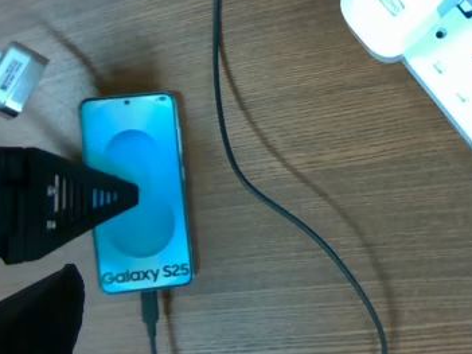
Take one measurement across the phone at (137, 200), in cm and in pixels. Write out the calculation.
True size ≈ 14.1 cm
Edge pixels: (127, 96), (146, 288)
Apparent size = √((146 - 127)² + (288 - 96)²) = 193 px
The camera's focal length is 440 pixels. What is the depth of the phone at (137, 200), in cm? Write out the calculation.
Distance = focal length · true size / apparent size = 440 · 14.1 / 193 = 32.1 cm
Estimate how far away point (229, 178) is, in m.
0.323
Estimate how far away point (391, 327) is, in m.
0.304
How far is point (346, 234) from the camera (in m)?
0.308
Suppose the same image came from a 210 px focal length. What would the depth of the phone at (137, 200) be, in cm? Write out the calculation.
Distance = focal length · true size / apparent size = 210 · 14.1 / 193 = 15.3 cm
